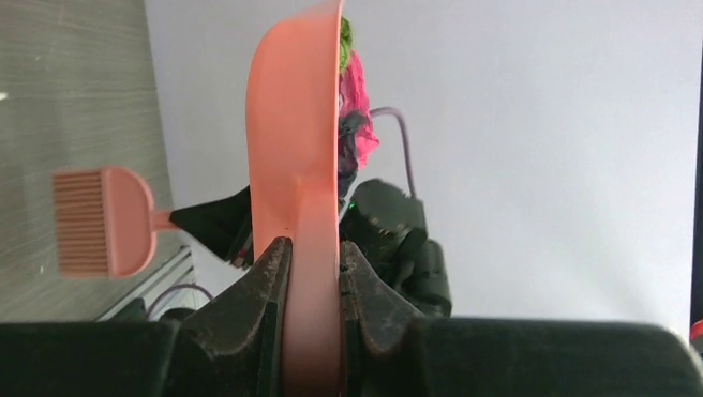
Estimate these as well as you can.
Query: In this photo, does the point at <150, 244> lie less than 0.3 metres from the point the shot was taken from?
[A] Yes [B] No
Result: [B]
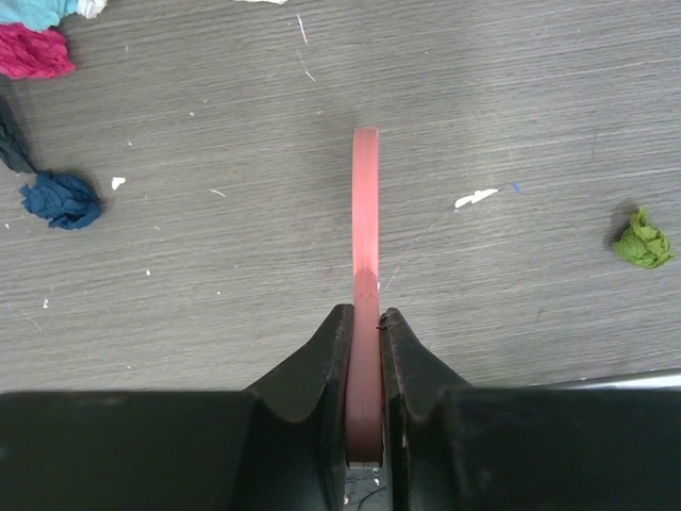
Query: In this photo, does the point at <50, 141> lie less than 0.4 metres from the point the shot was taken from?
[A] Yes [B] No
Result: [A]
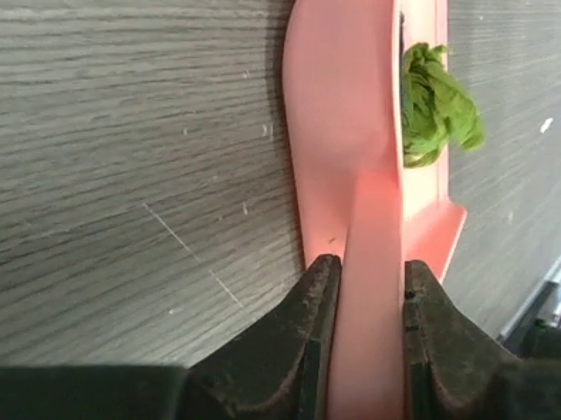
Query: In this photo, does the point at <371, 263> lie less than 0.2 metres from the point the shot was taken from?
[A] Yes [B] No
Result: [A]
